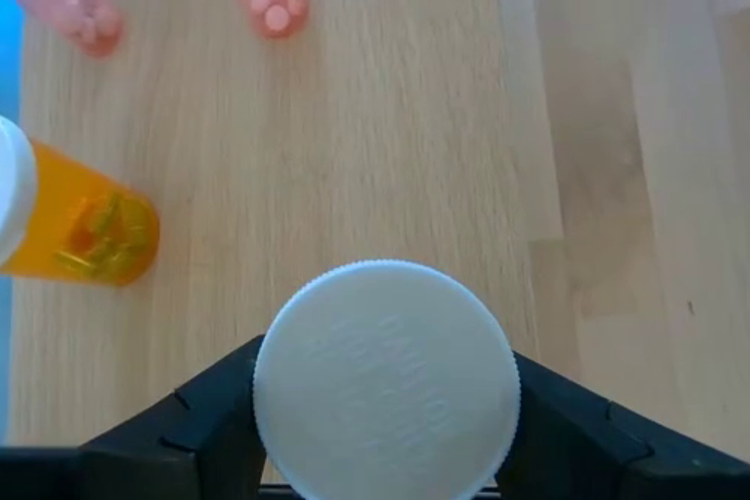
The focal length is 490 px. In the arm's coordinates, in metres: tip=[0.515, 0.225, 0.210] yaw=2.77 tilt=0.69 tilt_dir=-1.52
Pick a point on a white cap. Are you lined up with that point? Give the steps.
White cap: at (386, 395)
Spot straight below the gripper: (378, 361)
Error right in the picture ≈ 0.006 m
Error up in the picture ≈ -0.008 m
Picture right, in the arm's axes = (cos(yaw), sin(yaw)) = (cos(2.77), sin(2.77)) = (-0.932, 0.363)
Picture up, in the arm's axes = (-sin(yaw), cos(yaw)) = (-0.363, -0.932)
Move = error right × picture right + error up × picture up = 0.006 × (-0.932, 0.363) + (-0.008) × (-0.363, -0.932) = (-0.003, 0.010) m
New position = tip + move = (0.515, 0.225) + (-0.003, 0.010) = (0.512, 0.235) m
Distance to move = √((-0.003)² + 0.010²) = 0.010 m
Lined up (within 0.02 m)? 0.010 < 0.02, so yes
